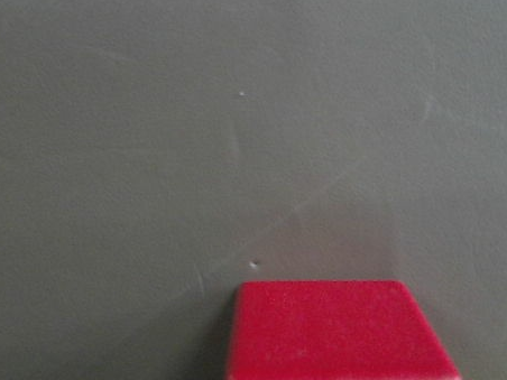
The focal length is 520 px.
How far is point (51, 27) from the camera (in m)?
0.148
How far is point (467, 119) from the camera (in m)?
0.152
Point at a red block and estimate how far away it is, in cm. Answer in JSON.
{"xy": [298, 330], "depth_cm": 12.4}
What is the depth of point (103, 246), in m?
0.154
